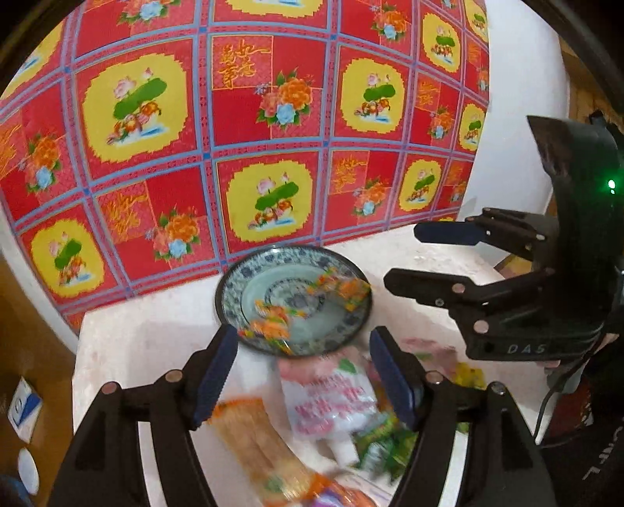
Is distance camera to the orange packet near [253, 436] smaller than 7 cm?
no

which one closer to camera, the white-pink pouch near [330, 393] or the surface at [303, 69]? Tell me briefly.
The white-pink pouch near [330, 393] is in front.

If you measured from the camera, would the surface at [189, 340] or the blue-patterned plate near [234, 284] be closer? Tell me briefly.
Pretty sure it's the surface at [189, 340].

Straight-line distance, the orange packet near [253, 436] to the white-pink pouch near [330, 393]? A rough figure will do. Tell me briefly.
The distance is about 7 cm.

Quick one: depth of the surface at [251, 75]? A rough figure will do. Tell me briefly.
The depth is 18 cm.

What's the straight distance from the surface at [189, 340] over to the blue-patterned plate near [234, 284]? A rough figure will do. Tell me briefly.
Around 9 cm, point to point.

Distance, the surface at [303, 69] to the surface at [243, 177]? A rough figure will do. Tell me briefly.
approx 15 cm

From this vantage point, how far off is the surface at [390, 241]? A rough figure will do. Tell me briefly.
It's 38 cm away.

